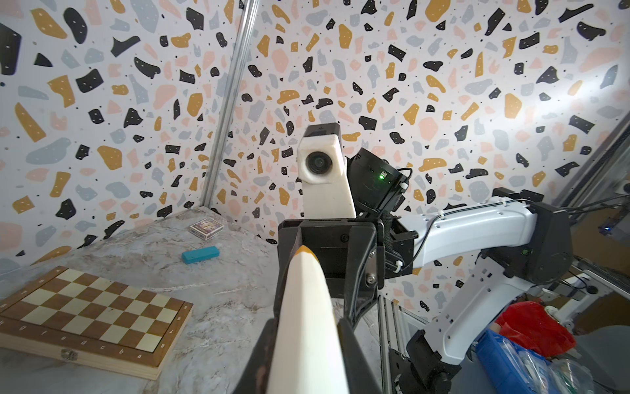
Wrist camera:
Range to the wooden chessboard near x=88, y=314? Reply in plain English. Maybe 0.348 meters.
how far away is the flat teal block near x=199, y=254 from the camera in this shot
Reply in plain English. The camera is 0.576 meters from the flat teal block near x=199, y=254.
how far is the wooden chessboard near x=88, y=314 from pixel x=498, y=19 in real life
Reply in plain English. Looks like 1.055 meters.
Depth to pixel x=498, y=19, please. Reply in plain English. It's roughly 0.569 meters from the lens.
Work out how far pixel x=492, y=20 is from the camera's viewpoint. Reply in plain English. It's roughly 0.572 meters from the lens.
